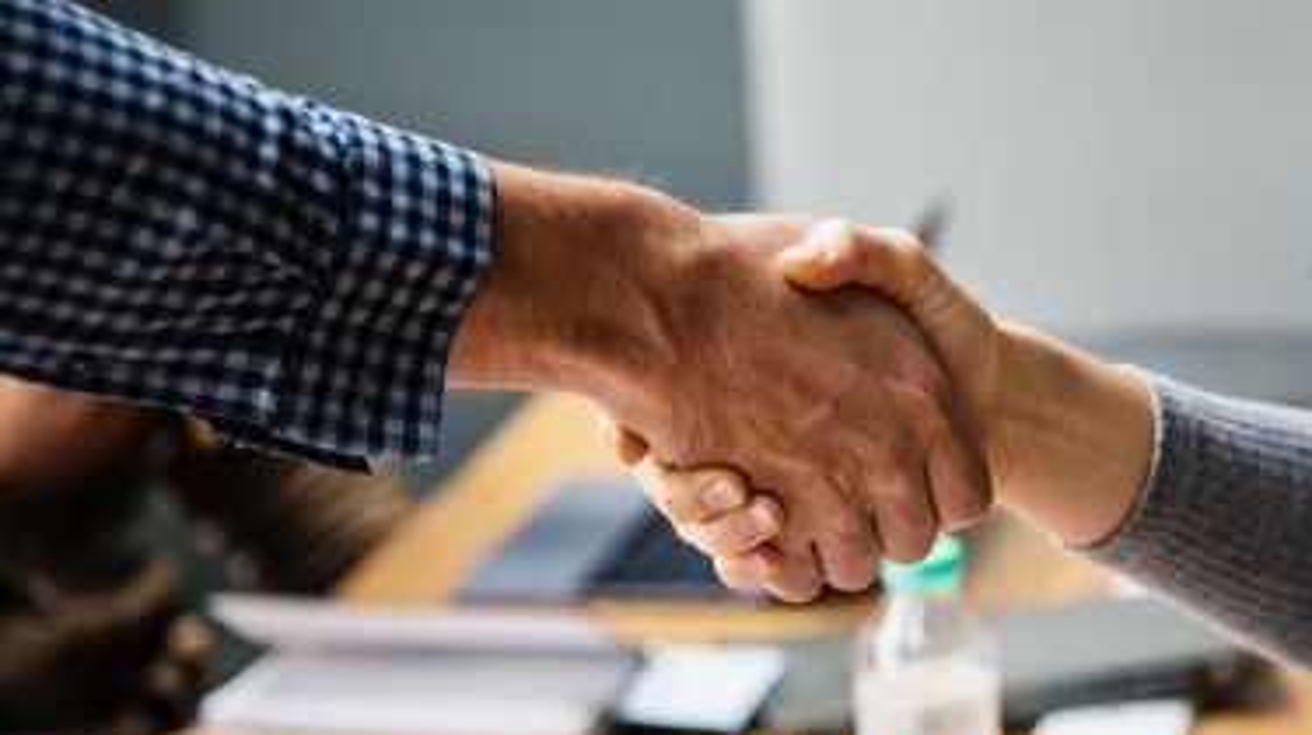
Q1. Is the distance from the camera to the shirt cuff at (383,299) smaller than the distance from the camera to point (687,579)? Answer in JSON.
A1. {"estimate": true}

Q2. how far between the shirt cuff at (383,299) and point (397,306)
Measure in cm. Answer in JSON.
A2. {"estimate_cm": 0.6}

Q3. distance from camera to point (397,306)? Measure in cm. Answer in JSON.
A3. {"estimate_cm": 119.3}

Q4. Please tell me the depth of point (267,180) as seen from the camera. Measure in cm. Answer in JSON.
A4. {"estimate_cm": 115.3}

